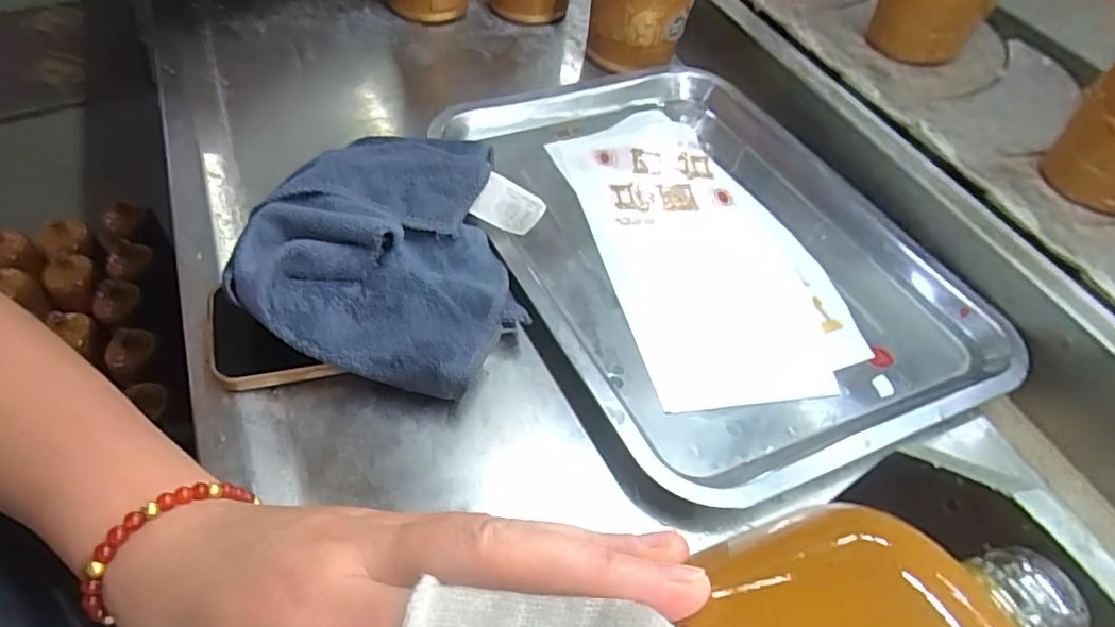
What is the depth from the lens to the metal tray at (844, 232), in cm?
41.5
